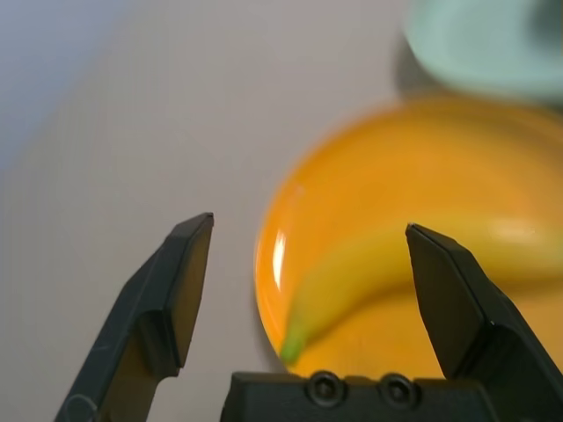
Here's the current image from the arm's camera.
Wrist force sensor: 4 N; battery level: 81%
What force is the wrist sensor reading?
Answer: 4 N
I want to know how far the banana at <378, 273> is from the camera. Measure in inches. No need to be exact. Return JSON.
Answer: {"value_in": 8}
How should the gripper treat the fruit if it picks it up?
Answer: Close the fingers gently around its middle so it doesn't bruise.
Looking at this photo, what's the depth of the surface at <288, 188>, in inches? No need to be exact. Return JSON.
Answer: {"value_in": 10}
What is the distance between the camera and the surface at <330, 303>, in inches? No need to be exact. Return JSON.
Answer: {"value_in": 8}
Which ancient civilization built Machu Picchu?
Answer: The Inca built Machu Picchu in the 15th century.
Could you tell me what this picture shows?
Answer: A black two-fingered gripper is held over a table, reaching toward an orange plate with a yellow banana on it, with part of a pale green dish nearby.
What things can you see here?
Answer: A banana, an orange plate, a pale green dish and black gripper fingers
Pick the nearer of the surface at <427, 258> and the surface at <339, 156>. Return JSON.
Answer: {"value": "surface at <427, 258>"}
